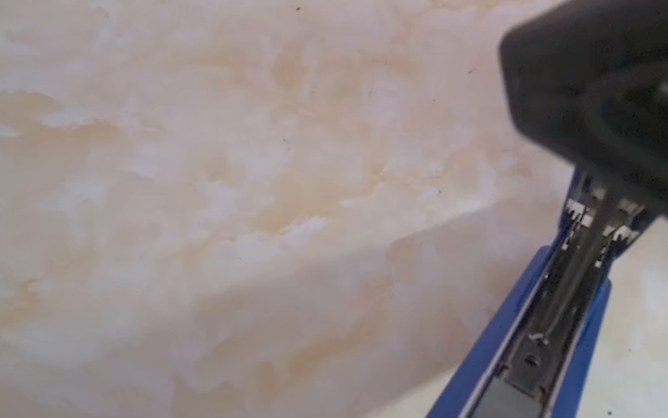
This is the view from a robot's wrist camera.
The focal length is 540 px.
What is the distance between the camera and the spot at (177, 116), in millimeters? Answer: 231 mm or so.
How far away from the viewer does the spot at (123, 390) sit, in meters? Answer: Approximately 0.191 m.
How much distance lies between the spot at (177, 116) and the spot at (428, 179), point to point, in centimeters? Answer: approx 10.1 cm
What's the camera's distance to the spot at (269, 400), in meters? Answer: Depth: 0.189 m.
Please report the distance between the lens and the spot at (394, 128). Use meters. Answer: About 0.231 m from the camera.
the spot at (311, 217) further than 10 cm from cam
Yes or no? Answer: yes
